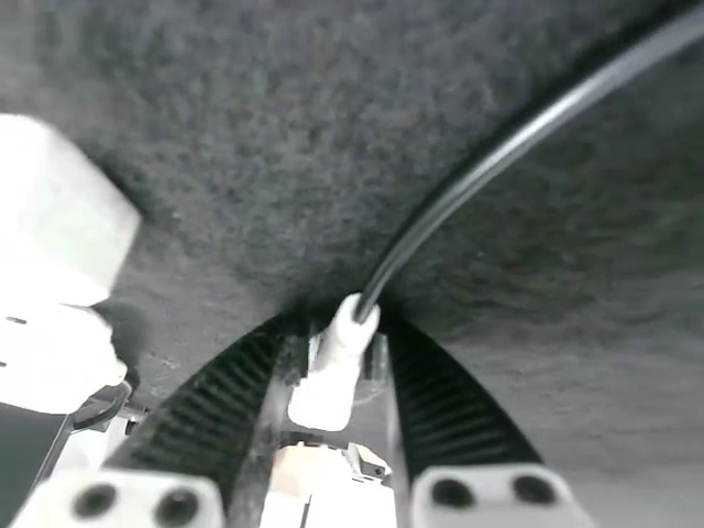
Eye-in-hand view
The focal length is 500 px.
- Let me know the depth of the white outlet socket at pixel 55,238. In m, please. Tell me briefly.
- I'd estimate 0.077 m.
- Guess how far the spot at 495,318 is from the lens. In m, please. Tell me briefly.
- Its depth is about 0.100 m.
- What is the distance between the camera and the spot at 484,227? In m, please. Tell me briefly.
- Its depth is about 0.076 m.
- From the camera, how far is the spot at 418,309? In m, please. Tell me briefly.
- Roughly 0.104 m.
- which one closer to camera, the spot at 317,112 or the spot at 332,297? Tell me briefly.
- That's the spot at 317,112.
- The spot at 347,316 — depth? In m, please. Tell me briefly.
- It's about 0.105 m away.
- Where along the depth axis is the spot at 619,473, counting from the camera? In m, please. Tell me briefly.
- Around 0.187 m.
